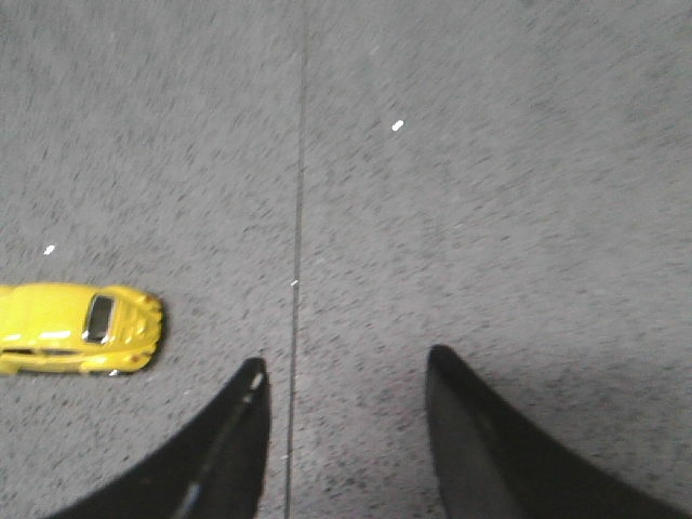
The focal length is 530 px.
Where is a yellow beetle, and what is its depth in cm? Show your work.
Position in the image: (58, 327)
Edges: (81, 284), (81, 371)
Size in pixels = 371 - 284 = 87 px
Real size ≈ 4.4 cm
Distance = focal length · real size / size in pixels = 530 · 4.4 / 87 = 26.8 cm
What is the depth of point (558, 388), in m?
0.264
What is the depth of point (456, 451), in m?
0.092
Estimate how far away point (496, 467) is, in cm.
7.1
